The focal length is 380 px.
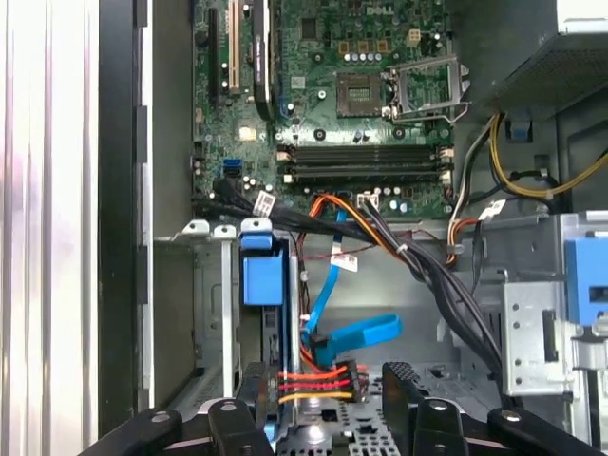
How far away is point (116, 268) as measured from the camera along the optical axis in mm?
195

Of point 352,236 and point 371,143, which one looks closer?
point 352,236

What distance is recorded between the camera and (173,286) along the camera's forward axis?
0.986 feet

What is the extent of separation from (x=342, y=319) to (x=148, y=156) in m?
0.240

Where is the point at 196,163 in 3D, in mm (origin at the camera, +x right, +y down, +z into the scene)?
(-97, -63, 347)

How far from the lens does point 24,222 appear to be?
1.230 feet

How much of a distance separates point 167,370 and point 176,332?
0.117 ft

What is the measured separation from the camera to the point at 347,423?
25.1cm

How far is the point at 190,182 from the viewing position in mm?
343

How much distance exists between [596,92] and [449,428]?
0.348m

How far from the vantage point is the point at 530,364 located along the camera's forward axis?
203mm

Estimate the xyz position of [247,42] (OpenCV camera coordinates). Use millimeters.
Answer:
(-52, -182, 358)

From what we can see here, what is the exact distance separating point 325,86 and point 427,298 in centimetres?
22.7

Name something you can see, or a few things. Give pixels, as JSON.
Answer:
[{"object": "blue data cable", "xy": [351, 332]}]

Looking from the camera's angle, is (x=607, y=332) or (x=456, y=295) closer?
(x=607, y=332)

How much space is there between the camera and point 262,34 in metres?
0.291

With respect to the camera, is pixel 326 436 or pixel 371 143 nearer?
pixel 326 436

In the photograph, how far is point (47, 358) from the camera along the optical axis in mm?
369
